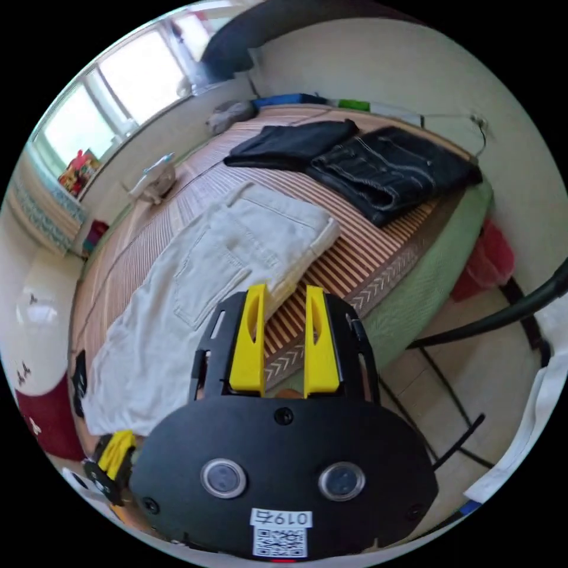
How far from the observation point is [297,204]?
30.6 centimetres
